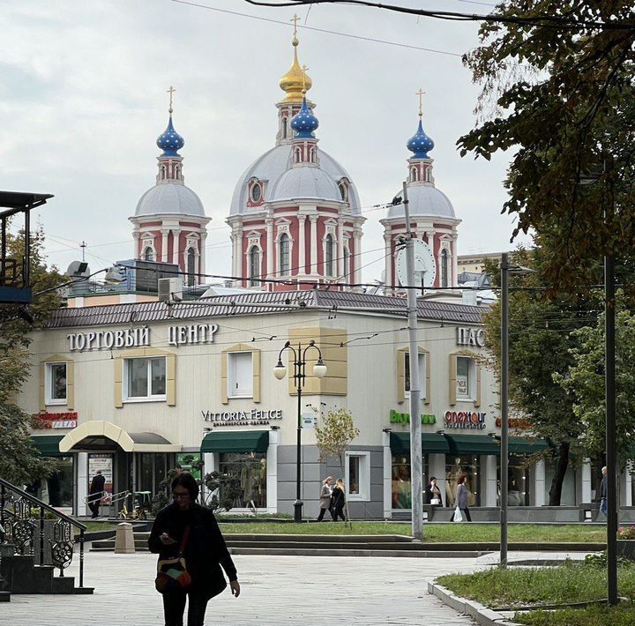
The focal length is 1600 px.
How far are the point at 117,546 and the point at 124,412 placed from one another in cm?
2147

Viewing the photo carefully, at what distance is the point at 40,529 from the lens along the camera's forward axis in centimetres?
2244

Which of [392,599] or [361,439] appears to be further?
[361,439]

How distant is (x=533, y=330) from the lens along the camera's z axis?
5409 cm

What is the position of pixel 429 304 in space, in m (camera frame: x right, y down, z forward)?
(4.27, -0.32, 60.81)

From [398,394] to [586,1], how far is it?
43282mm

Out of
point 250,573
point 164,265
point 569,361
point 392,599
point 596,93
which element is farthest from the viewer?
point 164,265

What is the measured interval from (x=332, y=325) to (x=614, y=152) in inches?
1415

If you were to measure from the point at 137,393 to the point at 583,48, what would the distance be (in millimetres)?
44759

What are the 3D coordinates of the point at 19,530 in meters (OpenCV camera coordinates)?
(-4.18, 3.05, 22.45)

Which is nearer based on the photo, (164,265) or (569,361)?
(569,361)

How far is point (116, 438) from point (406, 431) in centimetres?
1043

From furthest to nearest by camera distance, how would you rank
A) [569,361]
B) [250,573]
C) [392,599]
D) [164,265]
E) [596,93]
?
[164,265], [569,361], [250,573], [392,599], [596,93]

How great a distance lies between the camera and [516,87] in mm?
16078

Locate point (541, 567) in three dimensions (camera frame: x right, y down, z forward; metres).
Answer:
(3.58, 4.06, 25.53)

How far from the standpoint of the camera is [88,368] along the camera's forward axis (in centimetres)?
6116

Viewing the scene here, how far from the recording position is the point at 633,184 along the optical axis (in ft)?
60.3

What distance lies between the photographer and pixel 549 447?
190ft

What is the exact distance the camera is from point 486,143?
15898 millimetres

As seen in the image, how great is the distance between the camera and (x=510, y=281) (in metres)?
55.1

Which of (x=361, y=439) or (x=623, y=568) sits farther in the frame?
(x=361, y=439)

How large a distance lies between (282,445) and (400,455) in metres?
4.86

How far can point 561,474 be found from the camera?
56094 millimetres
